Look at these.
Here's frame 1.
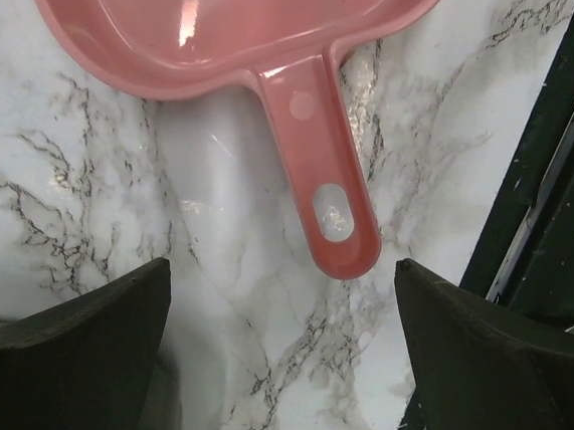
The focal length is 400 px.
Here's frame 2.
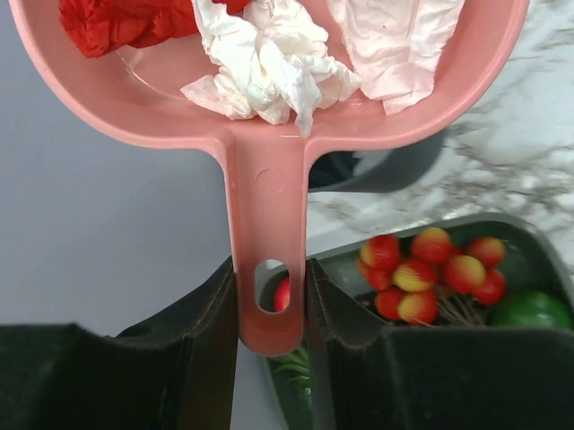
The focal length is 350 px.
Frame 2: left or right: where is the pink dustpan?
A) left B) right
A
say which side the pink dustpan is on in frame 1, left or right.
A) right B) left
B
